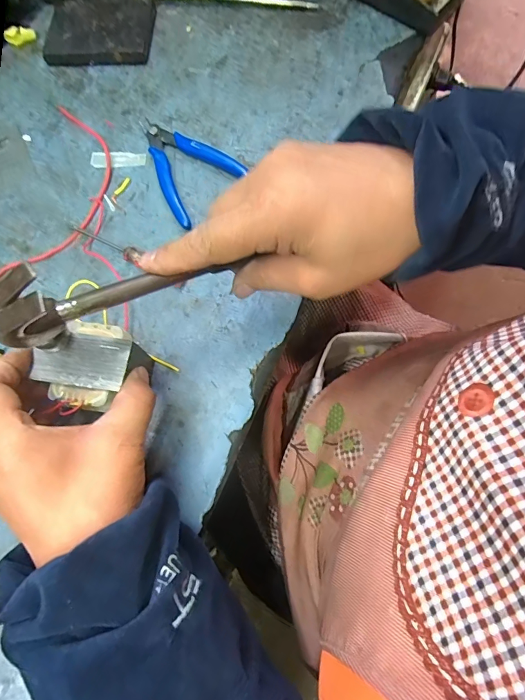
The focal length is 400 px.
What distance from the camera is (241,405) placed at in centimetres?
31.4

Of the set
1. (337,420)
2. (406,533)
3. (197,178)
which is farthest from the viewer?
(197,178)

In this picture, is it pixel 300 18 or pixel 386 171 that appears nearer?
pixel 386 171

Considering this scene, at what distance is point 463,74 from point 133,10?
142.5 cm

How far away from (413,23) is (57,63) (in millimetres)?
367

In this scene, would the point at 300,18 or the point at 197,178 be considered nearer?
the point at 197,178

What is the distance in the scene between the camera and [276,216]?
0.631 ft

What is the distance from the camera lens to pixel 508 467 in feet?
0.537

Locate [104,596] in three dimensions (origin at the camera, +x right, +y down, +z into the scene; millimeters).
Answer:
(-77, 120, 197)

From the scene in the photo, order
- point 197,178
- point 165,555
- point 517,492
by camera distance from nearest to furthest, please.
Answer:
point 517,492
point 165,555
point 197,178

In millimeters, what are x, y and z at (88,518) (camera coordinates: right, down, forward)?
(-93, 89, 214)

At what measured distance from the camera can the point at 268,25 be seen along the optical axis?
1.378 ft

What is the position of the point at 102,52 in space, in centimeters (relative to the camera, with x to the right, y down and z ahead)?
(-16.0, -29.7, 39.7)

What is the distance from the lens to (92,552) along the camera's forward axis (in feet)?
0.651

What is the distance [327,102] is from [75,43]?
261 millimetres

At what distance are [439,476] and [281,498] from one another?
194 mm

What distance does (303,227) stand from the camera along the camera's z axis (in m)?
0.195

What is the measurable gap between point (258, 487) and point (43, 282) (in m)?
0.339

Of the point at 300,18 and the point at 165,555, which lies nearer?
the point at 165,555

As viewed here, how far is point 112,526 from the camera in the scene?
207 millimetres

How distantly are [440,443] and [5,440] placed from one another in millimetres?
223

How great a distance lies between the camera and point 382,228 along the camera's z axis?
0.199 m

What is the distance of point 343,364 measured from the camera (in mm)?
508
